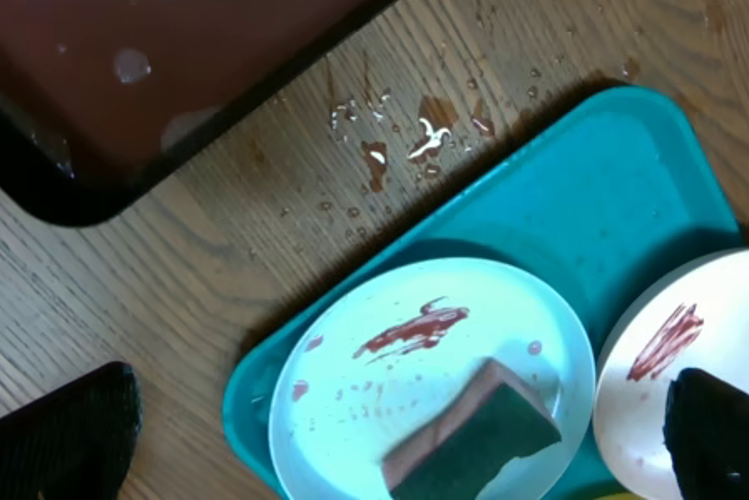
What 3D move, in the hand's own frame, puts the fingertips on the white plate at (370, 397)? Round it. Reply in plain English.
Head 1 in to the left, 6 in down and 6 in forward.
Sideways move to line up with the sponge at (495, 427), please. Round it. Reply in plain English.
Something like 2 in to the right.
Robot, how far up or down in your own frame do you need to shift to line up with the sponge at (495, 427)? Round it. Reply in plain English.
It's 7 in down.
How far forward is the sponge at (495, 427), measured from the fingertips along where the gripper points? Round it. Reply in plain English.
6 in forward.
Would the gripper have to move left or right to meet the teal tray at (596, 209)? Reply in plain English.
The teal tray at (596, 209)? right.
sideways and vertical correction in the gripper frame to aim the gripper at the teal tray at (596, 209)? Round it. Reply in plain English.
In the gripper frame, pointing the fingers straight at the teal tray at (596, 209) calls for a shift of 4 in to the right and 3 in down.
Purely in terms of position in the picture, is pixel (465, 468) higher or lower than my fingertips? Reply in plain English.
In the picture, pixel (465, 468) appears lower than the fingertips.
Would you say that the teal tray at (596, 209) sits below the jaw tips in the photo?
No.
